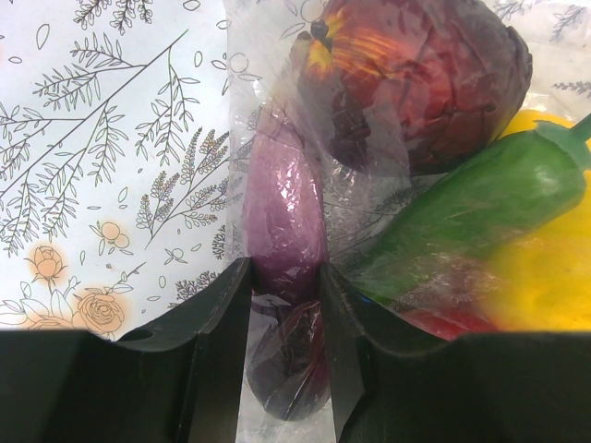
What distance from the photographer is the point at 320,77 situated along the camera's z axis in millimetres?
128

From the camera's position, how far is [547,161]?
0.381ft

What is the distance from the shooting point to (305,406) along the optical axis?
156 millimetres

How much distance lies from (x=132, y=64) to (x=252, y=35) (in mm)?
55

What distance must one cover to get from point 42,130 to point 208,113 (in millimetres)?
83

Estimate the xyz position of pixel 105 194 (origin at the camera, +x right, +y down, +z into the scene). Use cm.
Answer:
(-9.1, -1.5, 18.0)

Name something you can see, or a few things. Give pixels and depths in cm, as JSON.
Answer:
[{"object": "green vegetable", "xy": [462, 212], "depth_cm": 12.7}, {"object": "dark maroon fruit", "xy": [416, 83], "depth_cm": 11.3}]

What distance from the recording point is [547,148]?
0.12 meters

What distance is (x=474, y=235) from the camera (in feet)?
0.42

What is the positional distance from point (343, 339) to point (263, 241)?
7.3cm

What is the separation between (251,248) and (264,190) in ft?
0.08

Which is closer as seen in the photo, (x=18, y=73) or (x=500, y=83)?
(x=500, y=83)

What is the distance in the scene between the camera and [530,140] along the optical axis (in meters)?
0.12

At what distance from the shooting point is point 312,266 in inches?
5.55

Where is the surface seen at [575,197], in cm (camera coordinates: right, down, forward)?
(9.2, -0.9, 11.5)

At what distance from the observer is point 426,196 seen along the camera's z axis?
0.14 meters

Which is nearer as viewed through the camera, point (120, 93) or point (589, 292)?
point (589, 292)

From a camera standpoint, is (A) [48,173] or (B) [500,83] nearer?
(B) [500,83]
